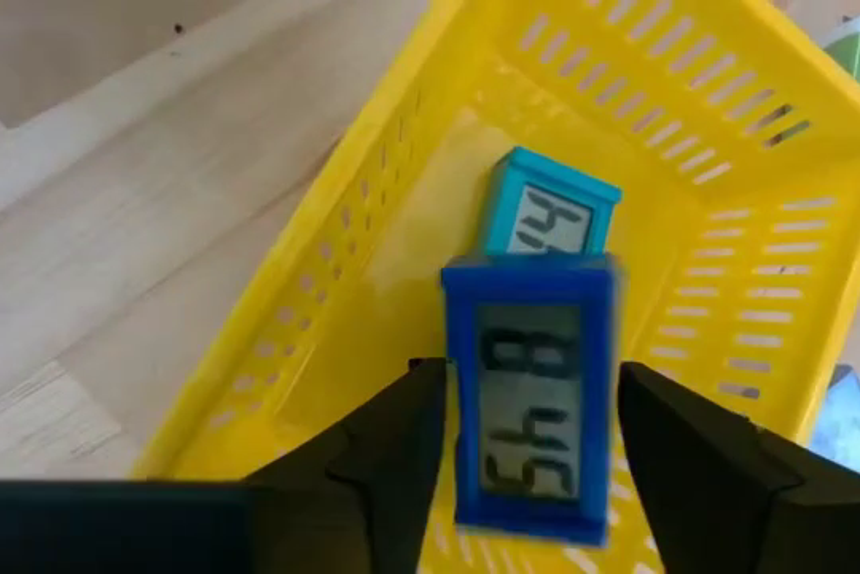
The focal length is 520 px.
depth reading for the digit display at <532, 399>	10.6 cm
